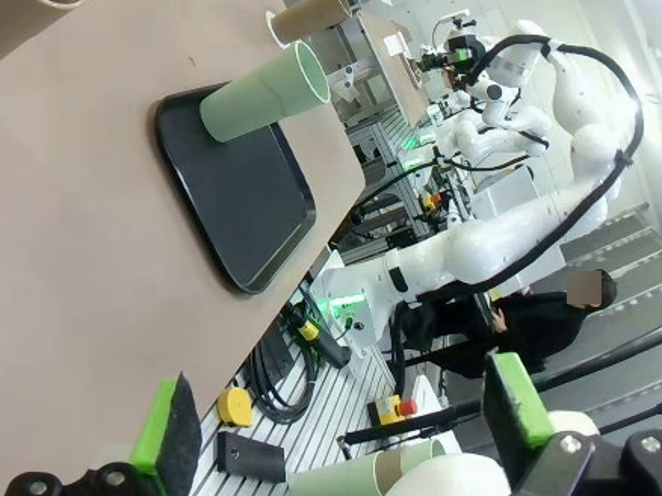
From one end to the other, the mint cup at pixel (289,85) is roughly seventeen centimetres.
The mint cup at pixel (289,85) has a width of seven centimetres.
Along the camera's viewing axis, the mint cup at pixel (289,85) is sixty-five centimetres out.
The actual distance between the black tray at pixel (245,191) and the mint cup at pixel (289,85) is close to seventeen centimetres.
